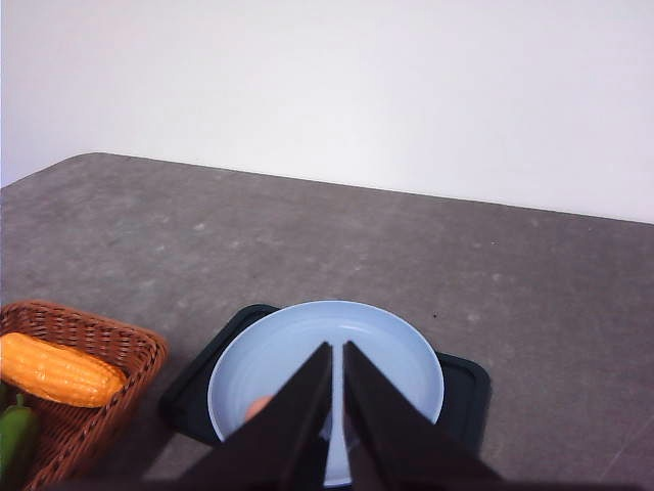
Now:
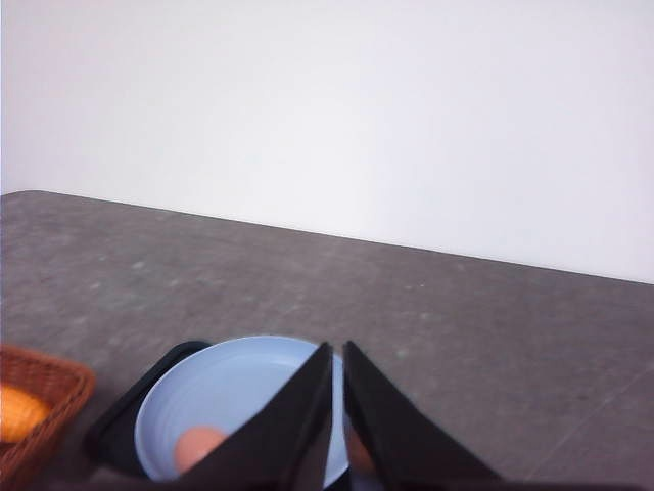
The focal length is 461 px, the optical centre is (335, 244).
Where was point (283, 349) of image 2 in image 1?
[349, 313]
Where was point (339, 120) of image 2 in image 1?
[400, 64]
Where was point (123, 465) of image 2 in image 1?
[195, 432]
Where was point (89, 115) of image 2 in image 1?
[142, 73]
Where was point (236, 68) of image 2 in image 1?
[287, 12]
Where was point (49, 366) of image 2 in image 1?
[122, 333]
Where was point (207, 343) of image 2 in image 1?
[272, 306]
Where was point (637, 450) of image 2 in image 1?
out of view
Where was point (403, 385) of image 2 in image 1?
[476, 352]
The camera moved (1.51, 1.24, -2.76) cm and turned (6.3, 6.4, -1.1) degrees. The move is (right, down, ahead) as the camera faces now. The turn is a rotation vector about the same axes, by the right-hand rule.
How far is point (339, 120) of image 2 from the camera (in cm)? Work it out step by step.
In image 1: (400, 64)
Lens distortion: small
With the camera's turn undone = (400, 64) rotated by (-6.3, -6.4, 1.1) degrees = (349, 122)
Disparity in x = 349 − 339 = 10 px
Pixels from centre = 349 − 335 = 14 px
Depth = (focal length × move right − pixels from centre × move ahead) ÷ disparity = (461 × 1.51 − 14 × (-2.76)) ÷ 10 = (696.11 − (-38.64)) ÷ 10 = 734.75 ÷ 10 = 73.5 cm
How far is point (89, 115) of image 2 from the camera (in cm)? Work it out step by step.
In image 1: (142, 73)
Lens distortion: small
With the camera's turn undone = (142, 73) rotated by (-6.3, -6.4, 1.1) degrees = (89, 117)
Disparity in y = 117 − 115 = 2 px, too small to triangulate
Depth by eye ≈ 85.6 cm
